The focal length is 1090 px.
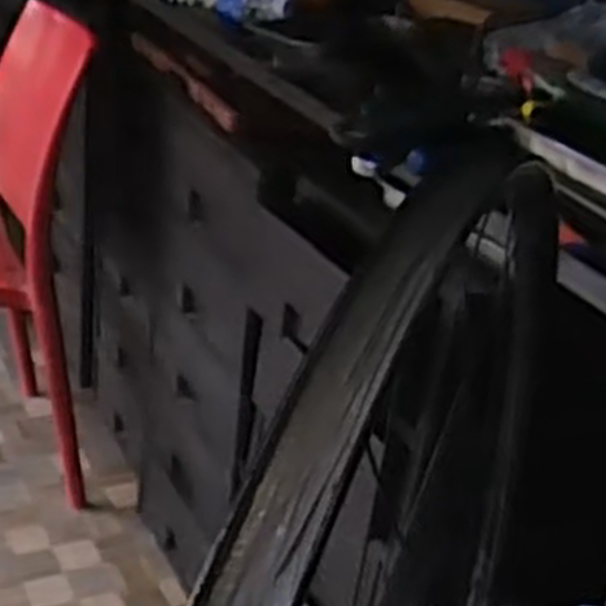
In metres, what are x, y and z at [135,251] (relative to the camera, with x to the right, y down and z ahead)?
(-0.284, -0.088, 1.853)

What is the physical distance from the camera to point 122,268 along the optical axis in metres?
1.964

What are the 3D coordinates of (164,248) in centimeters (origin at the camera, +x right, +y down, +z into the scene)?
(-20.9, -8.4, 165.2)

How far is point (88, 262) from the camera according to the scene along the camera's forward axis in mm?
2148

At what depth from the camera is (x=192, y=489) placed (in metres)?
1.613

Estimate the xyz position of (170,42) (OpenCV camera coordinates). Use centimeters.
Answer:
(-20.5, -40.5, 168.8)

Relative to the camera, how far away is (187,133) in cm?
151.1

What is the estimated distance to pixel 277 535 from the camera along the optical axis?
263 millimetres

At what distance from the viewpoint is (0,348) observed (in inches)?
94.75

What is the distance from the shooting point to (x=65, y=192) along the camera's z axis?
7.153ft

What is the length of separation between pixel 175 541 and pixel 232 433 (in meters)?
0.405

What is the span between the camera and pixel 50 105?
169.1 cm

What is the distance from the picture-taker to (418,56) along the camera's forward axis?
1.383 meters

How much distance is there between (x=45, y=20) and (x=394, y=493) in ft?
3.507
